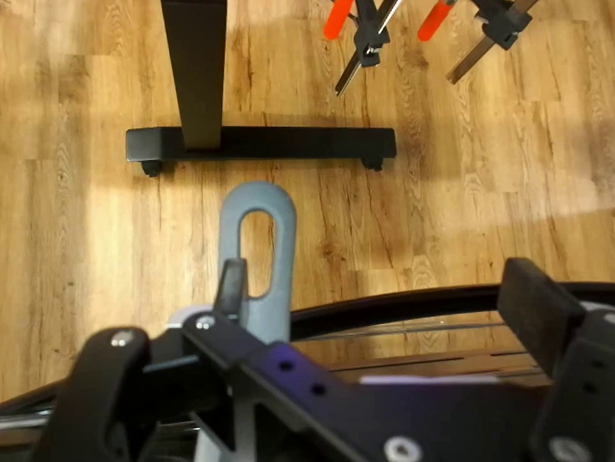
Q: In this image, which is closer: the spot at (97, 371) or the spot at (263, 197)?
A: The spot at (97, 371)
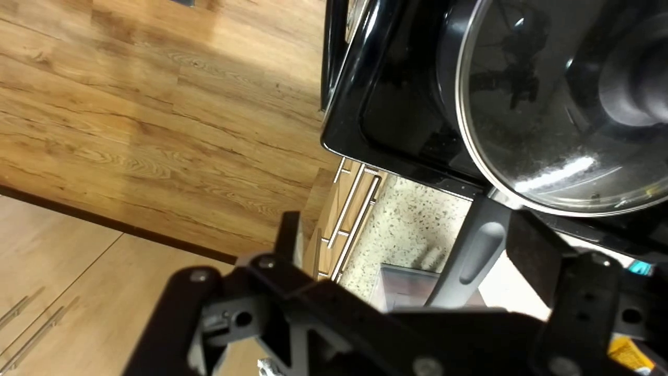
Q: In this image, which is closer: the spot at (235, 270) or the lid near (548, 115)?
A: The spot at (235, 270)
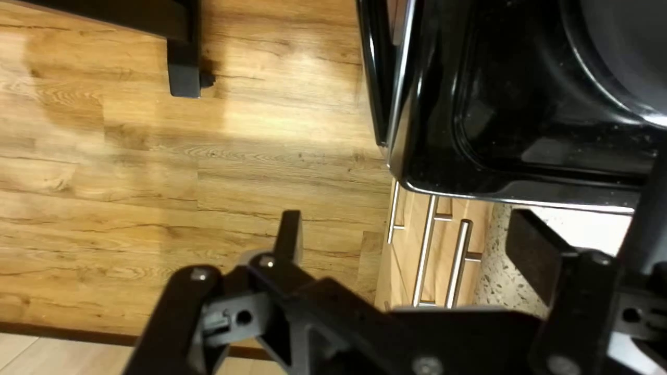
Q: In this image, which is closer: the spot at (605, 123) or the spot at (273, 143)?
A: The spot at (605, 123)
